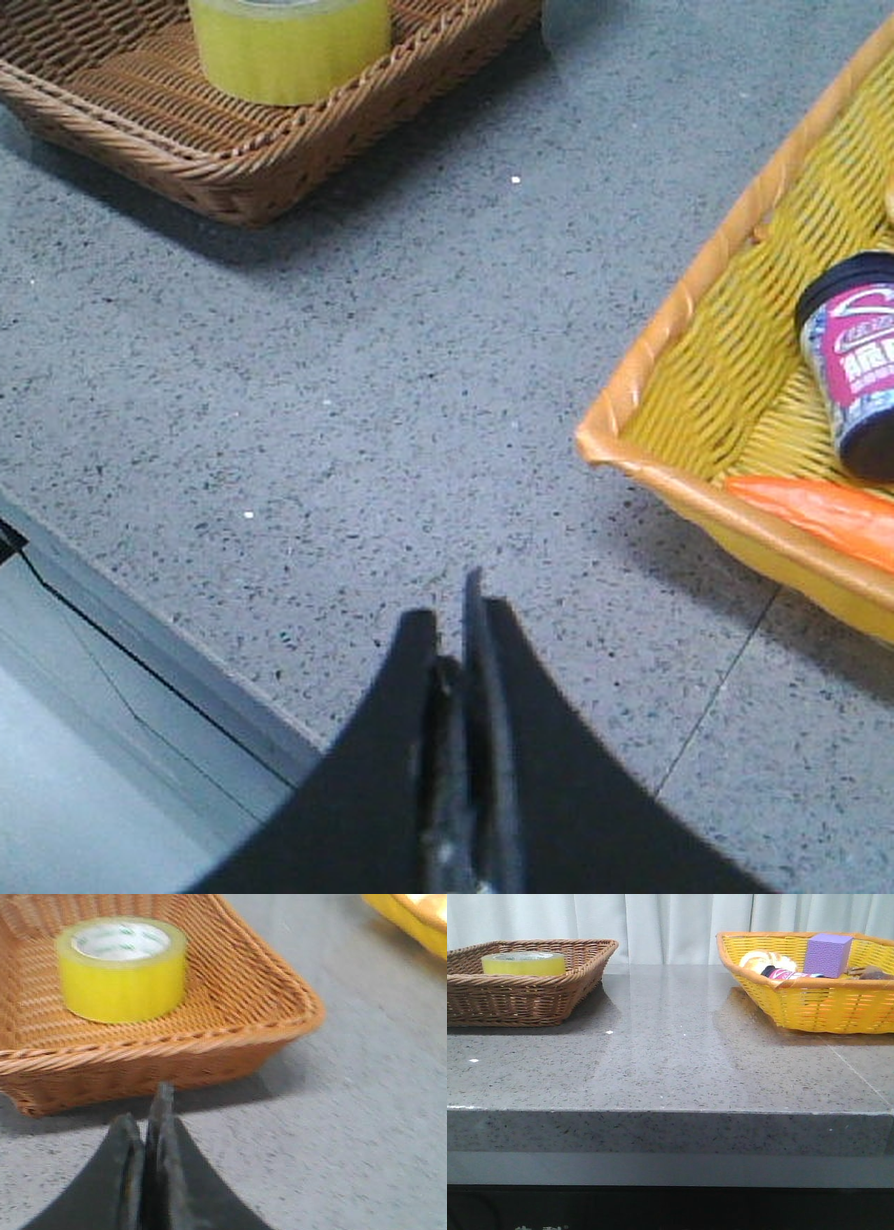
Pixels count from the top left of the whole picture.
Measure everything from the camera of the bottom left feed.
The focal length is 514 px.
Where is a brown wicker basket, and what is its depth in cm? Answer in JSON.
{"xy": [132, 1054], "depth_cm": 30.0}
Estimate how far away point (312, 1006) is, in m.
0.340
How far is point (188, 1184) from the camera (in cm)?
8.3
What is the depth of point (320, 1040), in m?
0.421
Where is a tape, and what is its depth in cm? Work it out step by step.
Pixel: (121, 969)
Edge pixels: (59, 973), (186, 966)
Apparent size = sqrt((186 - 59)**2 + (973 - 966)**2) = 127 px
True size ~ 10.5 cm
Distance from the camera = focal length * true size / apparent size = 514 * 10.5 / 127 = 42.5 cm
